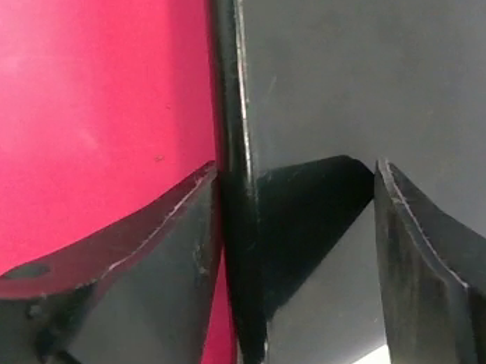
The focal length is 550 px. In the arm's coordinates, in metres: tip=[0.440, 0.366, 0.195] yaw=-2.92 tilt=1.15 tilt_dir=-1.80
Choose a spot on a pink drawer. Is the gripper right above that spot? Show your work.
Pink drawer: pixel (42, 21)
Spot straight below the gripper: (298, 173)
Offset right in the picture ≈ -0.050 m
Offset up in the picture ≈ 0.043 m
Picture right, in the arm's axes = (cos(yaw), sin(yaw)) = (cos(-2.92), sin(-2.92)) = (-0.976, -0.220)
Picture up, in the arm's axes = (-sin(yaw), cos(yaw)) = (0.220, -0.976)
Move = offset right × picture right + offset up × picture up = -0.050 × (-0.976, -0.220) + 0.043 × (0.220, -0.976) = (0.058, -0.031) m
Goal = tip + move = (0.440, 0.366) + (0.058, -0.031) = (0.498, 0.335) m
Length of the move = √(0.058² + (-0.031)²) = 0.066 m
Lined up (within 0.02 m)? 0.066 ≥ 0.02, so no
